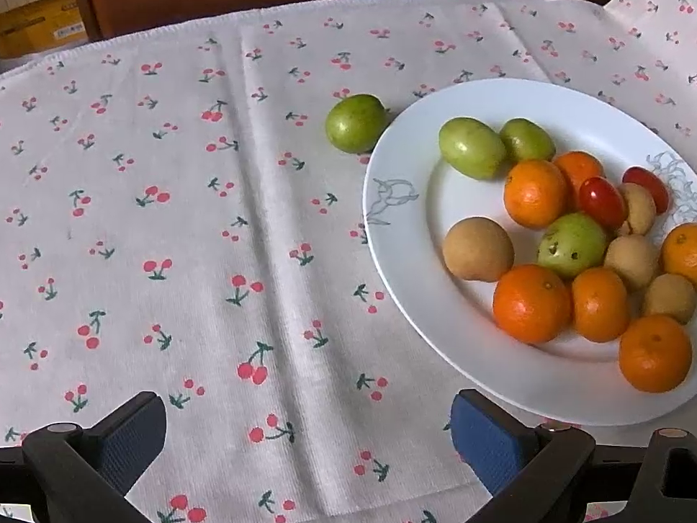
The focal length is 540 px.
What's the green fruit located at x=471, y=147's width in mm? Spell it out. Thirty-four millimetres.
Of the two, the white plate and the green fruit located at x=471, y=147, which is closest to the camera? The white plate.
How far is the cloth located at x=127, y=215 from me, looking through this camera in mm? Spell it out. Two hundred fifty-eight millimetres.
